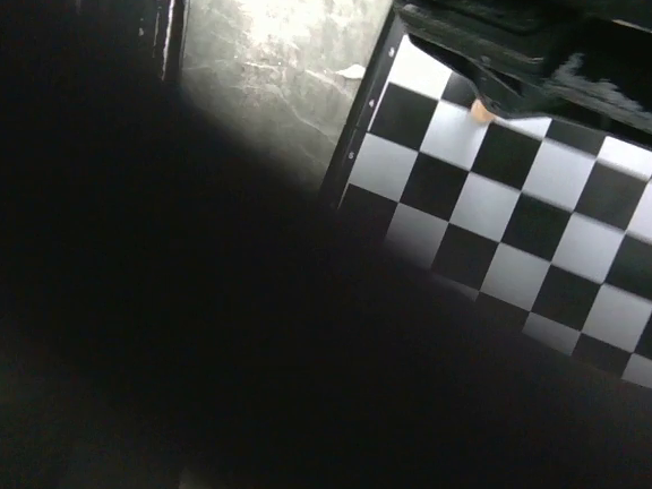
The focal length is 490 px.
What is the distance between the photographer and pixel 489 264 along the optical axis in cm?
28.5

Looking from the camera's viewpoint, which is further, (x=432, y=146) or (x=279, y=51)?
(x=279, y=51)

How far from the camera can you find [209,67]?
0.315 m

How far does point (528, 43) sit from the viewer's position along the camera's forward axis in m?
0.105

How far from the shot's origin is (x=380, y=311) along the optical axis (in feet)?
0.981

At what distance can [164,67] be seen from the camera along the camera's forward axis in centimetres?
31.8

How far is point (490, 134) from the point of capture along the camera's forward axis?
278 mm

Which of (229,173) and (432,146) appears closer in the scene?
(432,146)

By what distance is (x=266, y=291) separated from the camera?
0.316m

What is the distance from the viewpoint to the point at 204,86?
316mm

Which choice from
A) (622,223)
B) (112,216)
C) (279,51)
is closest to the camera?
(622,223)

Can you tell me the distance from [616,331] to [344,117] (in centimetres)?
20.5

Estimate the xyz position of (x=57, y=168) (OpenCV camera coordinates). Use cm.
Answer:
(-18.0, -5.1, 33.2)

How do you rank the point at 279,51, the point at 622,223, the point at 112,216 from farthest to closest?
the point at 112,216 > the point at 279,51 > the point at 622,223

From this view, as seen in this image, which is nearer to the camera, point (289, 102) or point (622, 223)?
point (622, 223)

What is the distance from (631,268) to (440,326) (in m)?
0.113

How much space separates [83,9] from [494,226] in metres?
0.295

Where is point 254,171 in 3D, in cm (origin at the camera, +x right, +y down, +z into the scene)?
(-4.6, -4.7, 31.6)

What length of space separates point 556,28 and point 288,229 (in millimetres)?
227

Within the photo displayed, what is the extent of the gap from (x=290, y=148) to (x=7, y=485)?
26.4 centimetres

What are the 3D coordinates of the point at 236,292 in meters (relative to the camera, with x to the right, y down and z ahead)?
(-0.058, 0.031, 0.320)

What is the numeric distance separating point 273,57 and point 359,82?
57 millimetres

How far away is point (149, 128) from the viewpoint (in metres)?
0.322
